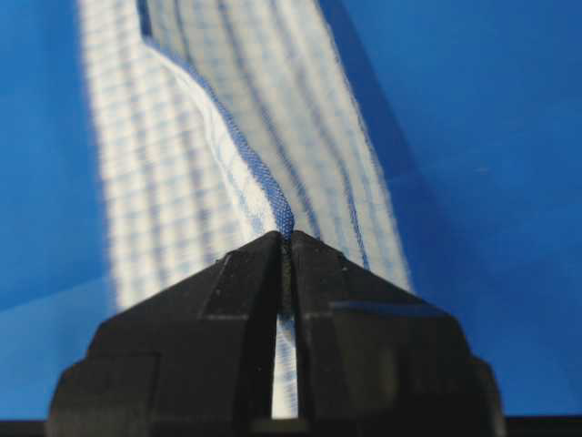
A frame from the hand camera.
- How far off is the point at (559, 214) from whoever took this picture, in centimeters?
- The camera is 25.7 centimeters from the point at (559, 214).
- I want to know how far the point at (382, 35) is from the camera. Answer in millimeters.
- Depth: 319 millimeters.
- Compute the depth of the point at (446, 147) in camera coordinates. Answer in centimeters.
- Roughly 28.3 centimeters.
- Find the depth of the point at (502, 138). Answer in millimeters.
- 278 millimeters from the camera.
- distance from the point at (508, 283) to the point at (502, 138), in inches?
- ~2.8 inches
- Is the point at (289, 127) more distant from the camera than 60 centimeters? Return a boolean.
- false
